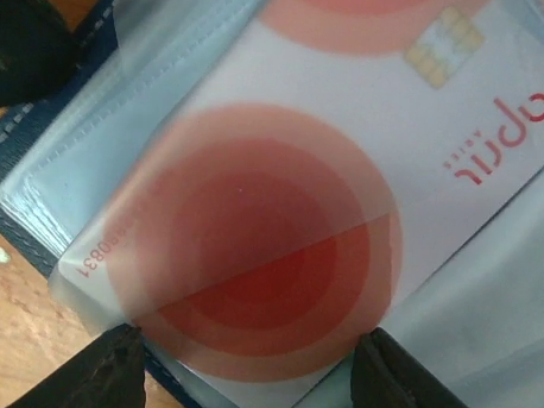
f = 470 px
(1) Please report the distance between the lens and the surface at (111, 250). (in millimetres)
Solution: 85
(2) How far is the surface at (535, 351) located from the surface at (280, 265), in millimetres?
Solution: 54
(3) Give me the depth of the surface at (198, 186). (in millimetres)
Solution: 83
(4) What's the camera depth reading for the surface at (280, 265), in millimetres?
Solution: 87
(5) Measure how far the surface at (484, 180) and the surface at (412, 223) are from each other. (in millimetres)
Solution: 15
(6) What distance is the surface at (484, 180) from the camera at, in millimetres?
Solution: 85
(7) How far is the surface at (356, 319) from where the picture was taken, in millimetres?
Solution: 91
